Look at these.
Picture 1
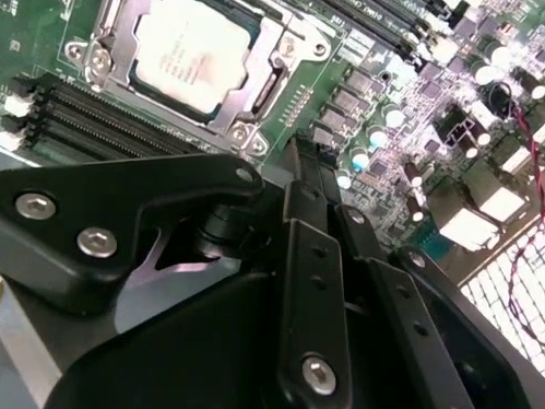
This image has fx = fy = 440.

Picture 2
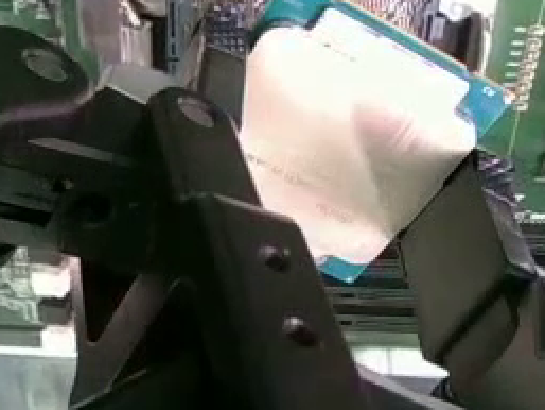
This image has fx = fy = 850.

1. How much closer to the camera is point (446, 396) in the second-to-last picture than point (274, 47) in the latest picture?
2.6 inches
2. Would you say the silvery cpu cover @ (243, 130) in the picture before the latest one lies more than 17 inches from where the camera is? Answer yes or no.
No
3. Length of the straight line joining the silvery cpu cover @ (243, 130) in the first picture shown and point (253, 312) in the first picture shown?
5.4 inches
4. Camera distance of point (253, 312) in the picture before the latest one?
3.1 inches
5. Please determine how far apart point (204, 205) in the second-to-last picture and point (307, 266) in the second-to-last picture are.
1.2 inches
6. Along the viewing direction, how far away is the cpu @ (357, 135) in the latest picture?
5.7 inches
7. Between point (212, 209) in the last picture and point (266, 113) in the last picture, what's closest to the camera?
Point (212, 209) in the last picture
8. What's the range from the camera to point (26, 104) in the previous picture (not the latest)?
7.5 inches
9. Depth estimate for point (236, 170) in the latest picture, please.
4.0 inches
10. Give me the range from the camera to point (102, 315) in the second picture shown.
4.2 inches
